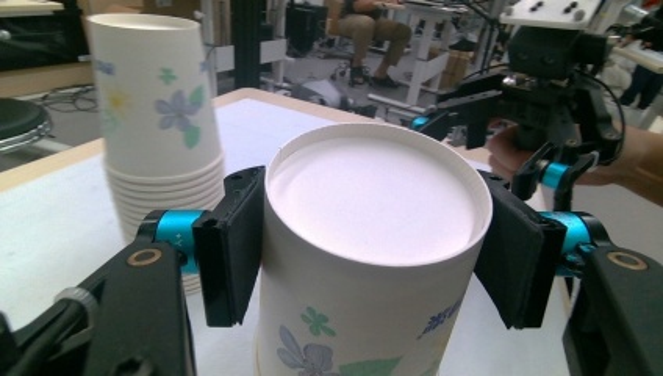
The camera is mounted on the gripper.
(1) For the log: distance between point (404,43) and point (293,293) in cm?
Solution: around 326.2 cm
(2) So how far away from us is point (200,79) in this picture in cm?
Solution: around 18.7 cm
(3) Point (169,35) and point (402,223): which of them is farther from the lens?
Solution: point (169,35)
(4) How do point (404,43) and point (293,293) compare, which is closer to the camera?
Solution: point (293,293)
(5) how far is it point (200,79) to point (169,35)
Report lengths in cm.
Solution: around 2.8 cm
(6) How far away from the viewer does point (648,168) sit in cm?
Solution: around 27.6 cm
(7) Estimate the distance from the camera to point (25,126). Report lengths in cm.
Solution: around 86.2 cm
